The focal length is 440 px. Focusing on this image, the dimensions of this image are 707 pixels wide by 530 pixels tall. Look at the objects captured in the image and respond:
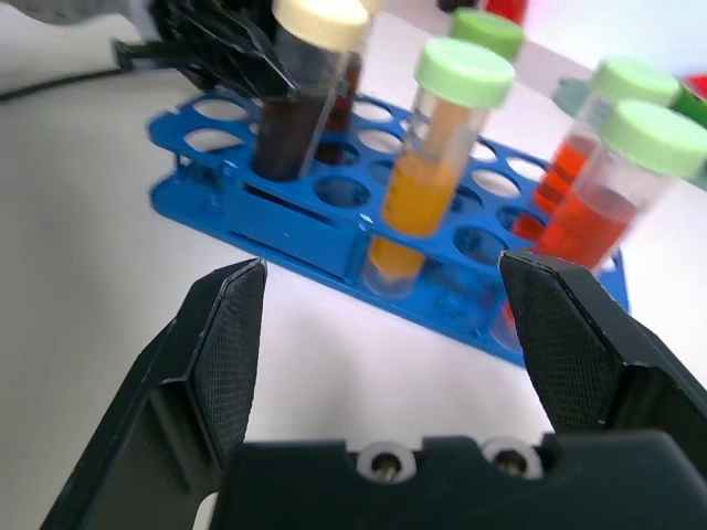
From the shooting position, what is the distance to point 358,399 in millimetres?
181

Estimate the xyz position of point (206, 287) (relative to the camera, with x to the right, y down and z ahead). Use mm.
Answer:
(-26, 4, 79)

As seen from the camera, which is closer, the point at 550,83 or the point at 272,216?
the point at 272,216

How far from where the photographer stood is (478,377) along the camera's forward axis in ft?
0.665

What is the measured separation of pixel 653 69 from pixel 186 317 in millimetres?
225

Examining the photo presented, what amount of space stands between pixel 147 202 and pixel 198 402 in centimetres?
20.2

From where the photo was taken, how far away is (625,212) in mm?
158

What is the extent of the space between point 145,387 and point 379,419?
13.2 centimetres

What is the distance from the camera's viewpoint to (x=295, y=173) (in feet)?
0.669

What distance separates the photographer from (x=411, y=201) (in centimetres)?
18.6

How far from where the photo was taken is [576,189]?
0.560ft

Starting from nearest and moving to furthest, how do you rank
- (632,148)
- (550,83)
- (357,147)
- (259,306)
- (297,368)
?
1. (259,306)
2. (632,148)
3. (297,368)
4. (357,147)
5. (550,83)

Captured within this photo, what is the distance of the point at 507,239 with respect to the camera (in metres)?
0.209

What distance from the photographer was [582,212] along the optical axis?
168 mm

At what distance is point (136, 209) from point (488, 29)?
0.195 meters

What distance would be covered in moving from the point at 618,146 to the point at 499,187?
0.389 ft

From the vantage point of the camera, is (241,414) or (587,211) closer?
(241,414)

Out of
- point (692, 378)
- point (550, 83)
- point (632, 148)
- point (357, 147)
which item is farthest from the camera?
point (550, 83)

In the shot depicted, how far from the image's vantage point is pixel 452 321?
8.53 inches

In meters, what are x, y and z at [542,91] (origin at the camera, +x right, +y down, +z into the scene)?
(0.233, -0.208, 0.520)

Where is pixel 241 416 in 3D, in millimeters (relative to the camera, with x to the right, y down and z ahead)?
(-20, 28, 80)

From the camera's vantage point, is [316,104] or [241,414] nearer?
[241,414]
